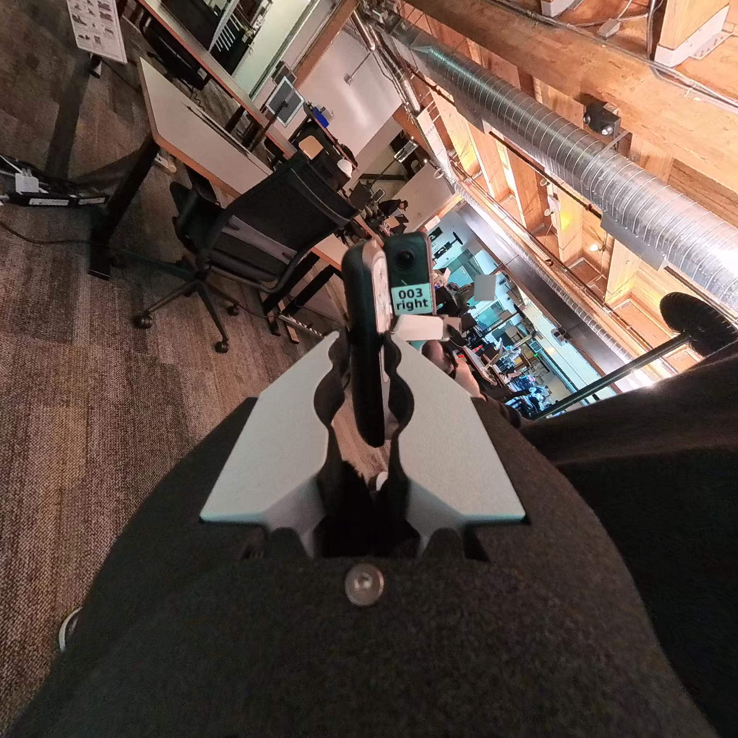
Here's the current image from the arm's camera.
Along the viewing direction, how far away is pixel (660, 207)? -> 2.36 m
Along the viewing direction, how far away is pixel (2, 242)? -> 1.21 m
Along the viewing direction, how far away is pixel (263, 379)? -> 1.89 m
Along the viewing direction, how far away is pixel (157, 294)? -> 1.66 m
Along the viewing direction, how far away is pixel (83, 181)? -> 1.75 m
